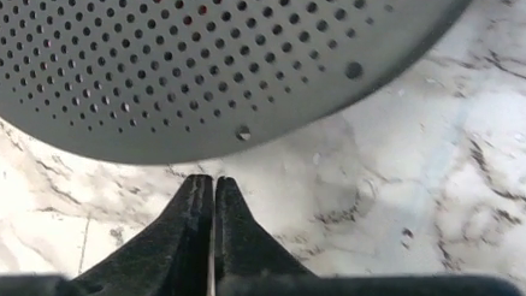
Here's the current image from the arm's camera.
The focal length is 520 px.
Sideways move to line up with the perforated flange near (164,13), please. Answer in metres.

Left: 0.012 m.

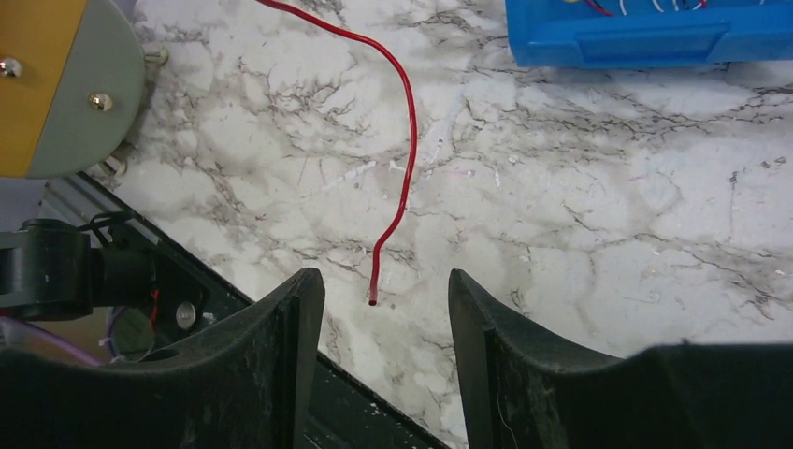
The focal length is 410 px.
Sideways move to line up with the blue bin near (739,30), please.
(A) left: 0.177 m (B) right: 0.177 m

(B)

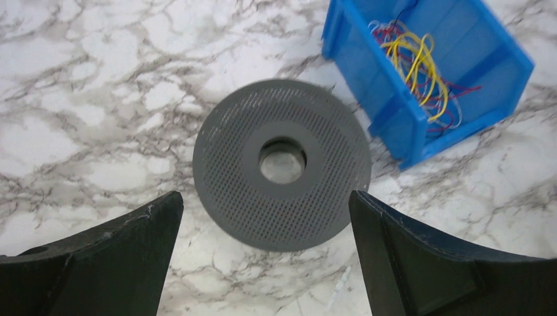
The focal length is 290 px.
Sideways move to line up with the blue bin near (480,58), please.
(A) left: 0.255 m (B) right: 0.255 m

(B)

